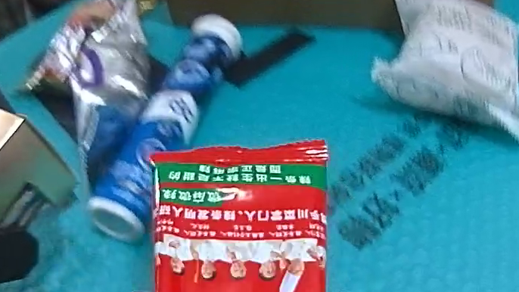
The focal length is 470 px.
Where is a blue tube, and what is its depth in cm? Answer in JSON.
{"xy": [119, 206], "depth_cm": 20.1}
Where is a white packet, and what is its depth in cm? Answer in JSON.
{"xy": [455, 66], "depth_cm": 21.1}
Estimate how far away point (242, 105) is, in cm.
26.8
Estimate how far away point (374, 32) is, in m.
0.298
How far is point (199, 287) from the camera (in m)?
0.119
